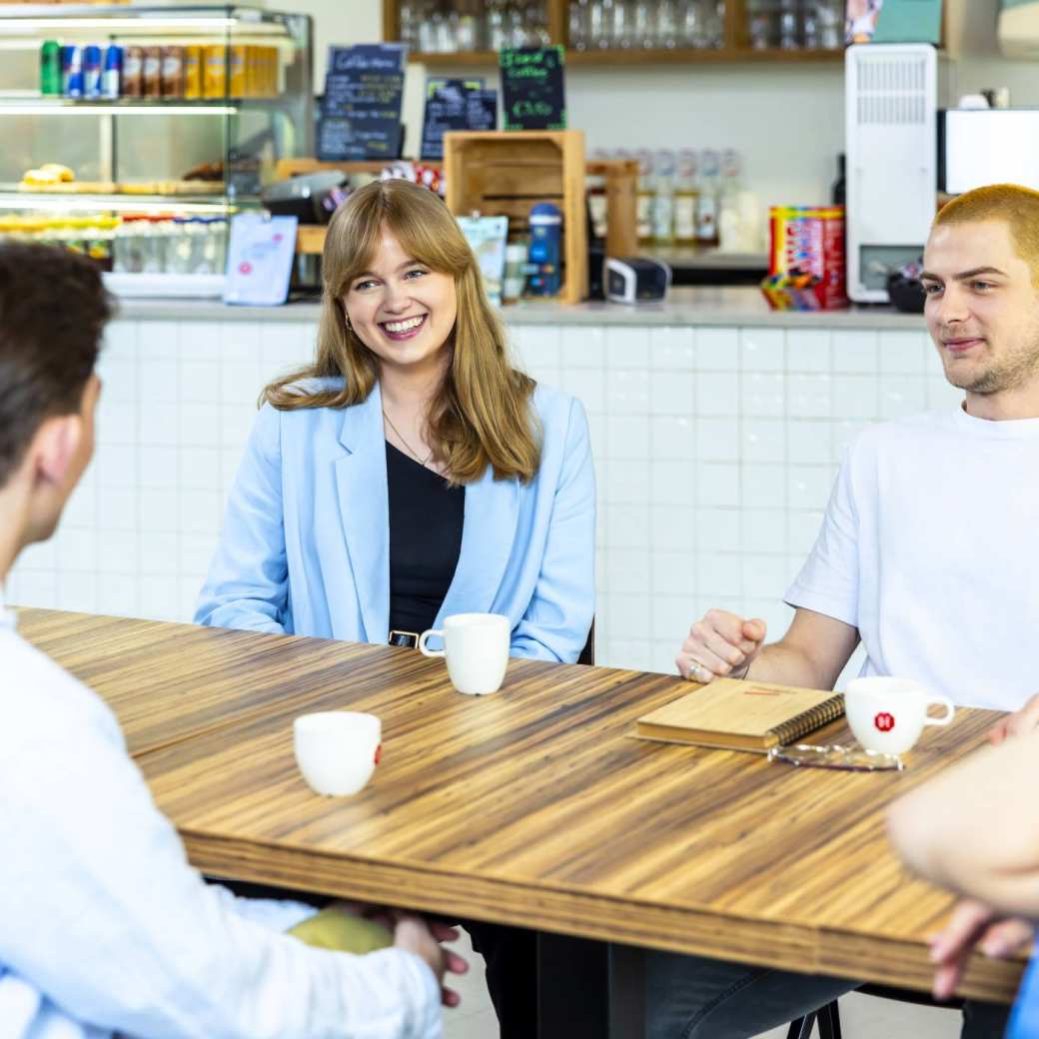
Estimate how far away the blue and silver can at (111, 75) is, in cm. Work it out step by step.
Edge pixels: (113, 44), (110, 100)
Actual size ≈ 15.7 cm
Apparent size = sqrt((113 - 110)^2 + (100 - 44)^2) = 56 px
Focal length ≈ 1710 px
Depth = focal length * actual size / apparent size = 1710 * 15.7 / 56 = 479.4 cm
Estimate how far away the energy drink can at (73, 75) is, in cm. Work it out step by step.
Edge pixels: (72, 45), (72, 99)
Actual size ≈ 15.2 cm
Apparent size = 99 - 45 = 54 px
Depth = focal length * actual size / apparent size = 1710 * 15.2 / 54 = 481.3 cm
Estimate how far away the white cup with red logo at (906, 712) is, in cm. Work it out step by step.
Edge pixels: (845, 714), (955, 714)
Actual size ≈ 10.5 cm
Apparent size = 955 - 845 = 110 px
Depth = focal length * actual size / apparent size = 1710 * 10.5 / 110 = 163.2 cm
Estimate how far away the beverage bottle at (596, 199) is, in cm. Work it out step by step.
Edge pixels: (599, 149), (595, 237)
Actual size ≈ 33.9 cm
Apparent size = sqrt((599 - 595)^2 + (237 - 149)^2) = 88 px
Depth = focal length * actual size / apparent size = 1710 * 33.9 / 88 = 658.7 cm
